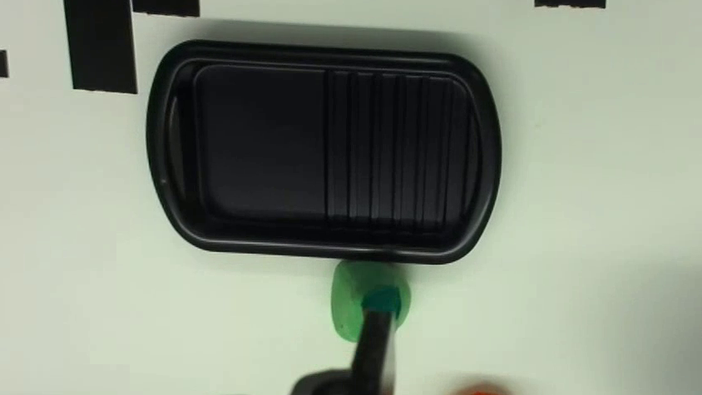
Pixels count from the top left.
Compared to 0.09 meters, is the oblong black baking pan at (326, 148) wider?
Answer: yes
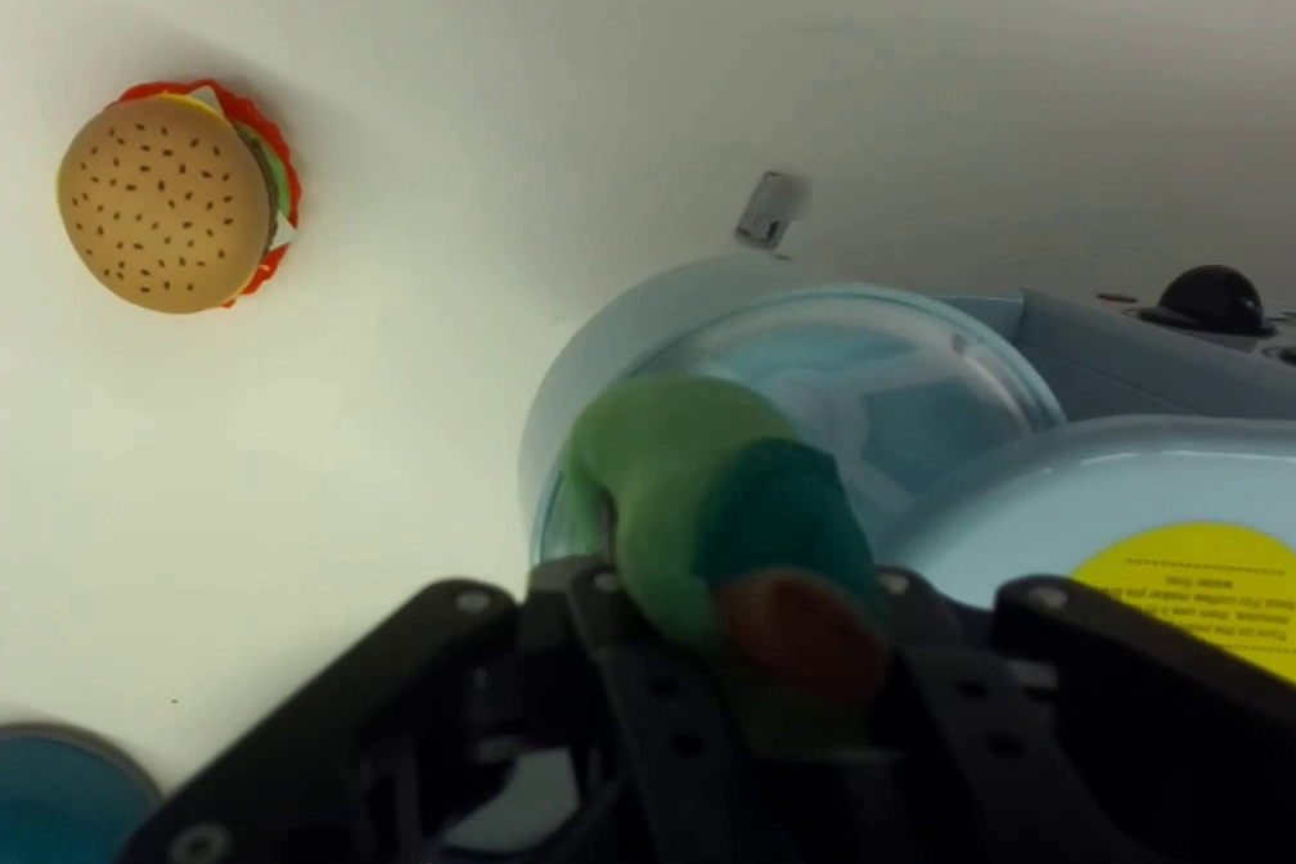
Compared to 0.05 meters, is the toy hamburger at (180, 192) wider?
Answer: yes
